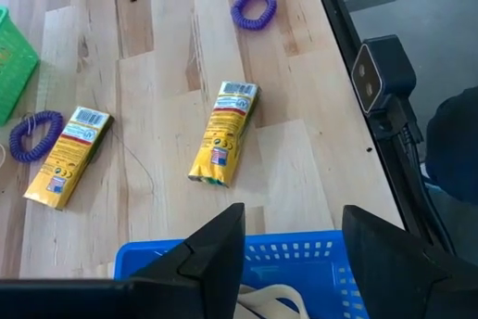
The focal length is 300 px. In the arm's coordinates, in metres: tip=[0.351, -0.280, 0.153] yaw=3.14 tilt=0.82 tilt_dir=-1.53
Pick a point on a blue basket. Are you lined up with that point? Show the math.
Blue basket: at (298, 260)
Going straight down, the gripper lands at: (287, 272)
Gap right in the image ~ 0.009 m
Gap up in the image ~ 0.007 m
Image right, in the arm's axes = (cos(yaw), sin(yaw)) = (cos(3.14), sin(3.14)) = (-1.000, 0.002)
Image up, in the arm's axes = (-sin(yaw), cos(yaw)) = (-0.002, -1.000)
Move = gap right * image right + gap up * image up = 0.009 * (-1.000, 0.002) + 0.007 * (-0.002, -1.000) = (-0.009, -0.007) m
Target = tip + move = (0.351, -0.280) + (-0.009, -0.007) = (0.342, -0.287) m
Length of the move = sqrt((-0.009)**2 + (-0.007)**2) = 0.011 m
Lined up (within 0.02 m)? 0.011 < 0.02, so yes
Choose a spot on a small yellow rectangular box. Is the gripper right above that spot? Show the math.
Small yellow rectangular box: at (50, 190)
Going straight down, the gripper lands at: (287, 272)
Gap right in the image ~ -0.201 m
Gap up in the image ~ 0.068 m
Image right, in the arm's axes = (cos(yaw), sin(yaw)) = (cos(3.14), sin(3.14)) = (-1.000, 0.002)
Image up, in the arm's axes = (-sin(yaw), cos(yaw)) = (-0.002, -1.000)
Move = gap right * image right + gap up * image up = -0.201 * (-1.000, 0.002) + 0.068 * (-0.002, -1.000) = (0.201, -0.068) m
Target = tip + move = (0.351, -0.280) + (0.201, -0.068) = (0.552, -0.348) m
Length of the move = sqrt(0.201**2 + (-0.068)**2) = 0.212 m
Lined up (within 0.02 m)? 0.212 >= 0.02, so no
